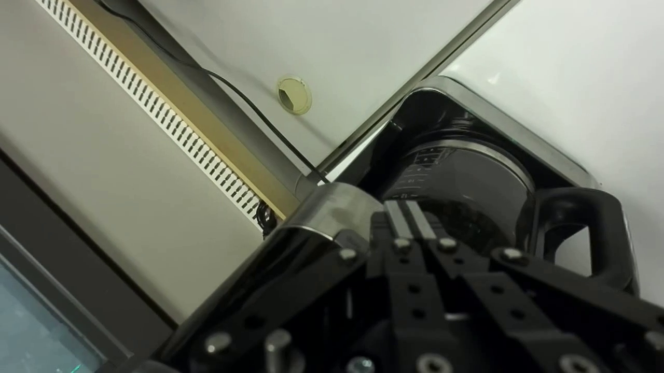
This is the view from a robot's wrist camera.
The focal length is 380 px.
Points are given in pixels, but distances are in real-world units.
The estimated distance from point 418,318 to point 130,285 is 56.9 centimeters.
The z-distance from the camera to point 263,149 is 68.2 centimeters.
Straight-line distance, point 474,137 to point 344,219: 20.2 centimeters.
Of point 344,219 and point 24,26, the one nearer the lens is point 344,219.
